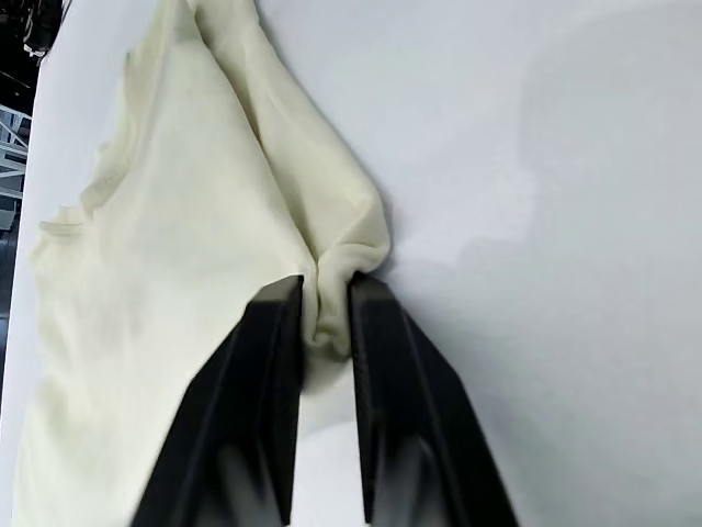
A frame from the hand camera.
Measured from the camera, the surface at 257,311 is 0.070 metres away.
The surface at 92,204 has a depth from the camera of 0.245 metres.
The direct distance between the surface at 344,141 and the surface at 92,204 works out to 0.234 metres.
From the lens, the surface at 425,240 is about 0.088 metres away.
